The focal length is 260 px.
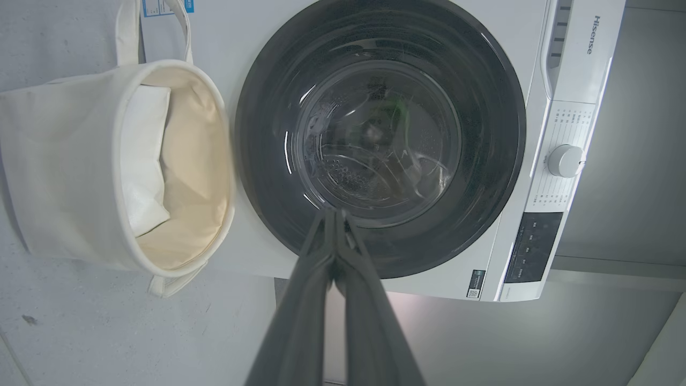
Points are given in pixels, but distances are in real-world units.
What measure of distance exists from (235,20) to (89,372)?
2.431ft

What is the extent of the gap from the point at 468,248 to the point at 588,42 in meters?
0.388

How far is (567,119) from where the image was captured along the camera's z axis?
1.372 ft

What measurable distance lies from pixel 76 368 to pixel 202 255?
409mm

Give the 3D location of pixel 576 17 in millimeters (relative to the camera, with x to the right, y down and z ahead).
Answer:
(368, -267, 384)

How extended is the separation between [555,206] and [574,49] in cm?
26.3

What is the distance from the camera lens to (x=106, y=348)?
54.3 cm

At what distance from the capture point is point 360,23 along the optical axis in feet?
1.314

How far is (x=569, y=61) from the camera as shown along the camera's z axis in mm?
401

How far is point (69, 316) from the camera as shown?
0.456m

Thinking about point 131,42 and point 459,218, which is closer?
point 131,42

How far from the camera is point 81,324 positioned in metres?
0.482

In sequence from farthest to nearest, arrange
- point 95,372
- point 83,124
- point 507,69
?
point 95,372 → point 507,69 → point 83,124

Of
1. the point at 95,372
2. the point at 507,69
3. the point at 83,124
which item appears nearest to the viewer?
the point at 83,124

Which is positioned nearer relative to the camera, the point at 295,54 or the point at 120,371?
the point at 295,54

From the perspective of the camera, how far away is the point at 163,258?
366mm

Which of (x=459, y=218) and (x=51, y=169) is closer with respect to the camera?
(x=51, y=169)

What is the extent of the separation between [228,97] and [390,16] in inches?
11.48

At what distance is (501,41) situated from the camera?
1.295ft

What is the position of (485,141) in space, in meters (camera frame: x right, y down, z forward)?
(0.236, -0.076, 0.425)

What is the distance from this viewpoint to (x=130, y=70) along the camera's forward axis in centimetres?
28.1

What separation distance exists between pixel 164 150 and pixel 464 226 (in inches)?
19.84

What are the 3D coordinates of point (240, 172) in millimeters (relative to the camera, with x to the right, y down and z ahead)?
(-178, -28, 466)
